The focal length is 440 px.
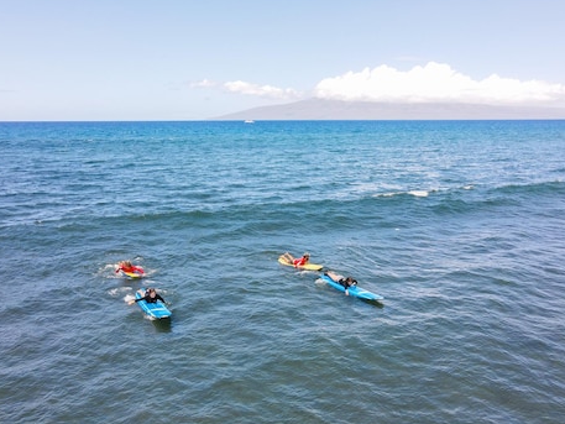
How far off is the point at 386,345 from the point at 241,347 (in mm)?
8973

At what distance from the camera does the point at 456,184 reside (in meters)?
77.4

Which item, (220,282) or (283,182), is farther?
(283,182)

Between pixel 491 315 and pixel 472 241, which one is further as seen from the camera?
pixel 472 241

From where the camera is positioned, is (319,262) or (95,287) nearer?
(95,287)

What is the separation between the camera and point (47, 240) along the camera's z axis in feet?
151

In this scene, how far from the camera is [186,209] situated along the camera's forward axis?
5872 cm

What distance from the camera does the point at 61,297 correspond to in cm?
3333

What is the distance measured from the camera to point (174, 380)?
23570 mm

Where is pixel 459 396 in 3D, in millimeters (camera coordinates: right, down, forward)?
(9044, 9451, 22165)

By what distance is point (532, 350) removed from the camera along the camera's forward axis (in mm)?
26148

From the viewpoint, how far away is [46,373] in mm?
23920

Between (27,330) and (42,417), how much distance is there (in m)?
9.73

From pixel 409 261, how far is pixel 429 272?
320cm

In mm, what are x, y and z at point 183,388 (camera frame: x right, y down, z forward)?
(-5282, 9450, 22810)

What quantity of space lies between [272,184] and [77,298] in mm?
47761

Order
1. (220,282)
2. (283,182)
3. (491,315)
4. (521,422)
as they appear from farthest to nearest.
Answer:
(283,182) → (220,282) → (491,315) → (521,422)

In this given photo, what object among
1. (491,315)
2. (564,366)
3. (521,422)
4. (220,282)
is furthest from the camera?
(220,282)

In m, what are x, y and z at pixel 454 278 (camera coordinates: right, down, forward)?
(14.39, 5.64, 36.75)

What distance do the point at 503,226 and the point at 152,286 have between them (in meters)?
40.9

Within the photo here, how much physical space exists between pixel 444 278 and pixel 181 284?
2206cm

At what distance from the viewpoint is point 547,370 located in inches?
954

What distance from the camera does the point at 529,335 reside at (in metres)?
27.8
